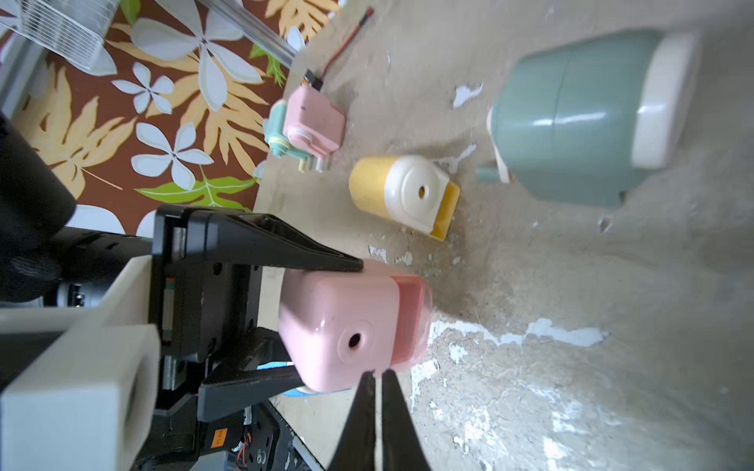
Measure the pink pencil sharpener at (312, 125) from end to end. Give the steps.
True size ≈ 8.1 cm
Edges: (301, 149), (326, 97)
Apparent size = √((326 − 301)² + (149 − 97)²) = 58 px
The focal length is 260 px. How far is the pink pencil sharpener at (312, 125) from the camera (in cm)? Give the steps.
Depth = focal length × true size / apparent size = 260 × 8.1 / 58 = 36.3 cm
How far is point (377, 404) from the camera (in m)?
0.197
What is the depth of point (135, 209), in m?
0.558
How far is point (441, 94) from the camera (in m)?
0.288
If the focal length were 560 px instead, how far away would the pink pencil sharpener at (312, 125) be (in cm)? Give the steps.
Depth = focal length × true size / apparent size = 560 × 8.1 / 58 = 78.2 cm
